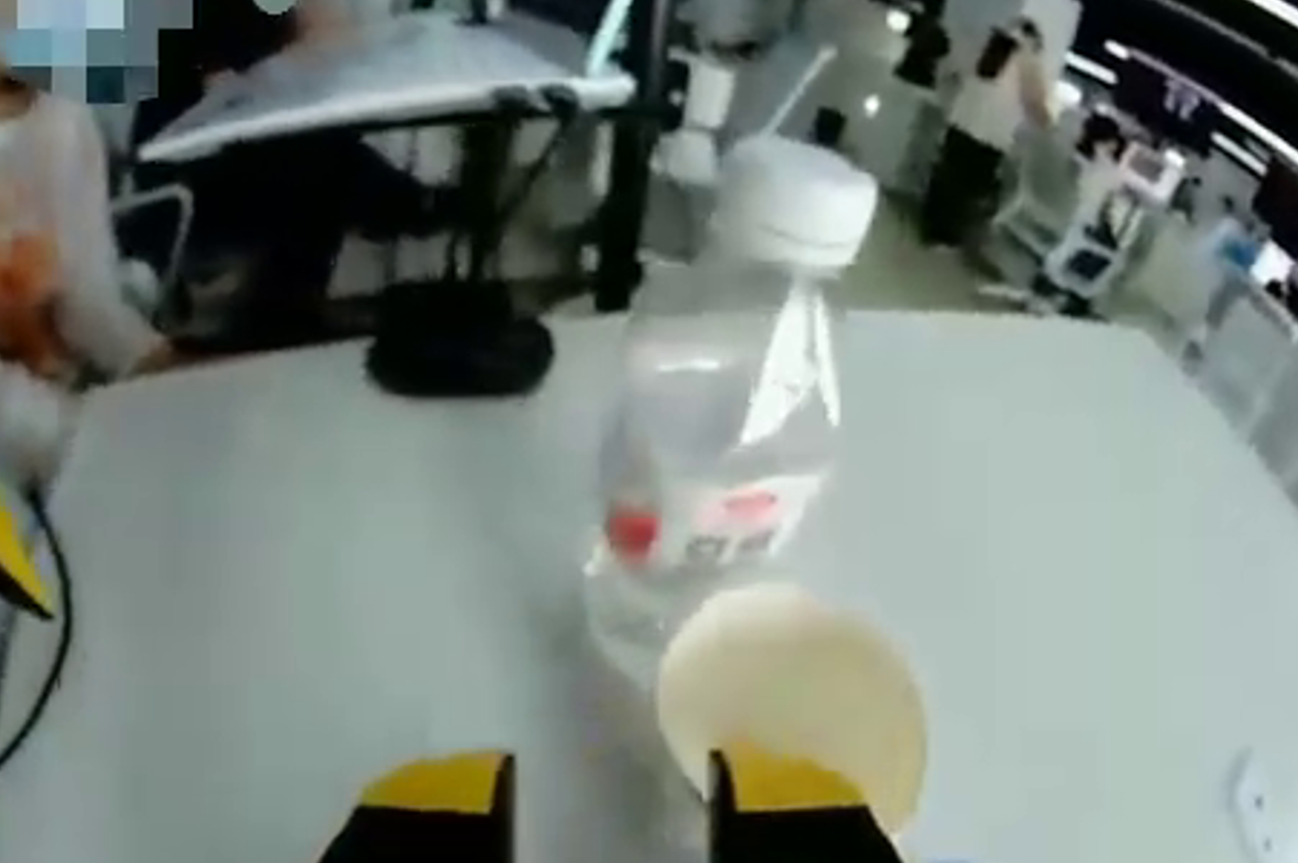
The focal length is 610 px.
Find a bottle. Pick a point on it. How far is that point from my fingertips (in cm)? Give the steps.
Where the fingertips would meet: pixel (641, 729), depth ≈ 12.8 cm
Bottle: pixel (720, 438), depth ≈ 12.8 cm
Ahead = object depth - fingertip depth = 12.8 - 12.8 = 0.0 cm
Right of the fingertips ≈ 1.6 cm
Down from the fingertips ≈ -6.4 cm
Distance = √(ahead² + right² + down²) = √(0.0² + 1.6² + (-6.4)²) = 6.6 cm
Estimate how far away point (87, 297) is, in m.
0.468
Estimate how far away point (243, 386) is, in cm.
29.9
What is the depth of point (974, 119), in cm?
210.0
